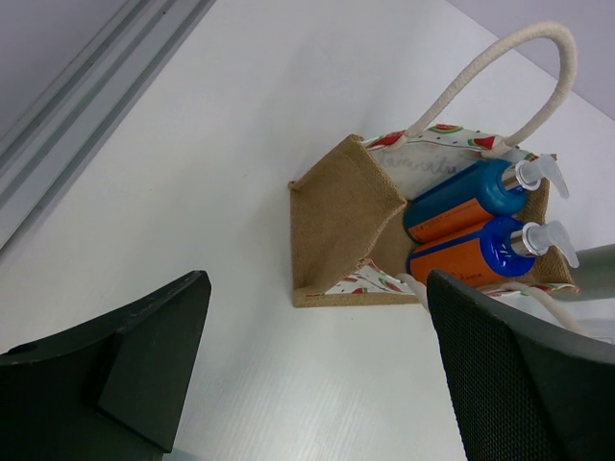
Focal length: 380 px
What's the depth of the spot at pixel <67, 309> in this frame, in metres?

0.331 metres

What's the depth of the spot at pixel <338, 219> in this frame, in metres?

0.370 metres

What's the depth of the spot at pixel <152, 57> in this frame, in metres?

0.429 metres

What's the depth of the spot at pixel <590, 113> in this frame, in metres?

0.639 metres

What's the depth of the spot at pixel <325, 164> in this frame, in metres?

0.329 metres

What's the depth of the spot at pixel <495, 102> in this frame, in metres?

0.572 metres

